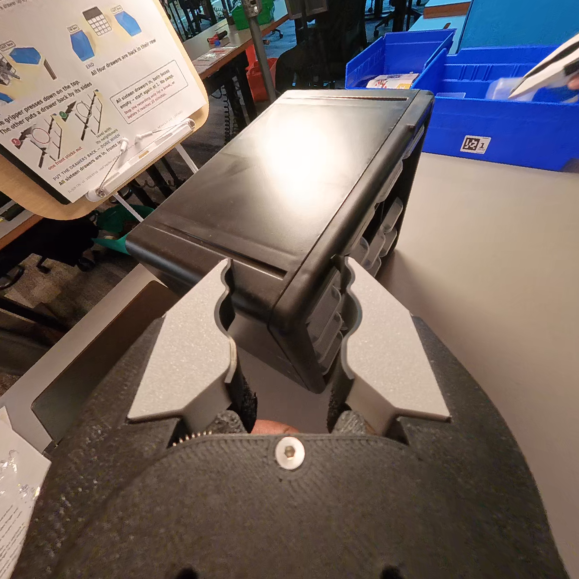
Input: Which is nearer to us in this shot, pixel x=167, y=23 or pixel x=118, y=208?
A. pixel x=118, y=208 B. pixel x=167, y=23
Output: B.
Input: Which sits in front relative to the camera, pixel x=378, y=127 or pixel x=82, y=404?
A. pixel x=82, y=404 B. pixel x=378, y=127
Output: B.
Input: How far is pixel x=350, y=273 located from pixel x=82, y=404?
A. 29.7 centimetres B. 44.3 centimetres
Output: B.
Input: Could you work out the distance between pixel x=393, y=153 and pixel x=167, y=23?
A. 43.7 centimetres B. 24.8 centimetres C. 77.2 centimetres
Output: A.
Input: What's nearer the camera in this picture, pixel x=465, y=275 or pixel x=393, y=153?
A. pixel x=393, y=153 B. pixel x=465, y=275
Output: A.
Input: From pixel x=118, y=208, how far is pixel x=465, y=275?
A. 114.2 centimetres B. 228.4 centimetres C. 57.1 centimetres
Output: B.
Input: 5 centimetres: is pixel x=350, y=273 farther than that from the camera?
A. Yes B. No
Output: A.
